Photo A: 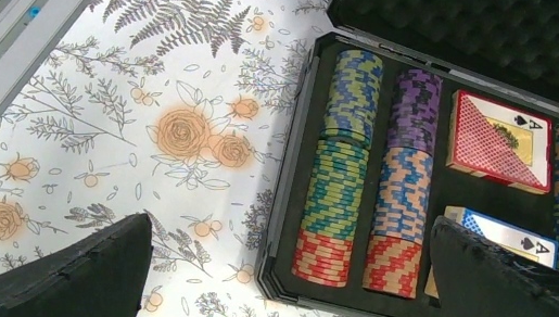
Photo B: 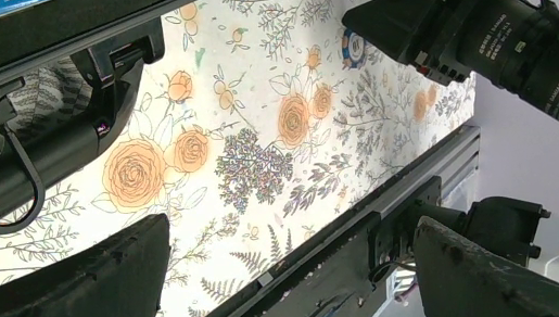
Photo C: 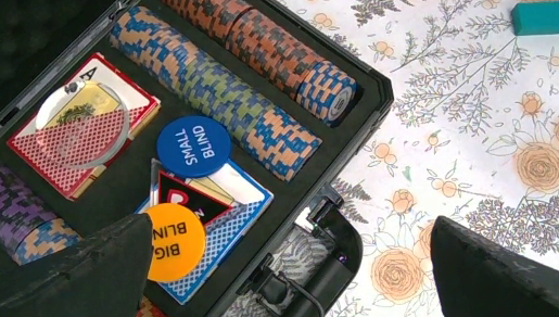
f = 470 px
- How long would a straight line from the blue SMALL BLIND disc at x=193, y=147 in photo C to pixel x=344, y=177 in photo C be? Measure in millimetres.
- 127 millimeters
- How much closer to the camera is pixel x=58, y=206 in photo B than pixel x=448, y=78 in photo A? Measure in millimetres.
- 155 millimeters
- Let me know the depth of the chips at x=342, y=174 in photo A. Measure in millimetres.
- 323 millimeters
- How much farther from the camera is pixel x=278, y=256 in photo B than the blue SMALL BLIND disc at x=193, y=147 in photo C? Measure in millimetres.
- 63 millimeters
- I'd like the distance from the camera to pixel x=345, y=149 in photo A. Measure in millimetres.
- 328 millimeters
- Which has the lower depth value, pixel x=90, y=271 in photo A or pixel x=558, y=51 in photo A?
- pixel x=90, y=271 in photo A
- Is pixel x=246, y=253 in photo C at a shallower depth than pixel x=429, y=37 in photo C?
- yes
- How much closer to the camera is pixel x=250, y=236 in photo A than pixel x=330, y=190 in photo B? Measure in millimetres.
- 63 millimeters
